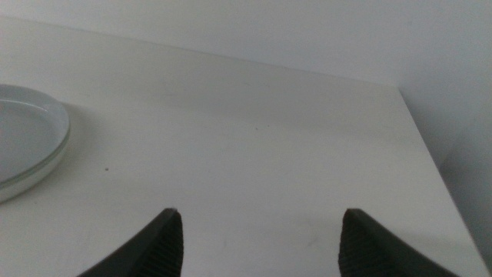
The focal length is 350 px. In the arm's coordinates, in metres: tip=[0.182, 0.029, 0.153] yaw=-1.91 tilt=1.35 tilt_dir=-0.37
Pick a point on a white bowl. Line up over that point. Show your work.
White bowl: at (34, 121)
Going straight down, the gripper lands: below the picture
Gap right in the picture ≈ -0.223 m
Gap up in the picture ≈ 0.247 m
Picture right, in the arm's axes = (cos(yaw), sin(yaw)) = (cos(-1.91), sin(-1.91)) = (-0.333, -0.943)
Picture up, in the arm's axes = (-sin(yaw), cos(yaw)) = (0.943, -0.333)
Move = gap right × picture right + gap up × picture up = -0.223 × (-0.333, -0.943) + 0.247 × (0.943, -0.333) = (0.307, 0.128) m
Target = tip + move = (0.182, 0.029) + (0.307, 0.128) = (0.489, 0.157) m
Length of the move = √(0.307² + 0.128²) = 0.333 m
Lined up already (within 0.02 m)? 0.333 ≥ 0.02, so no
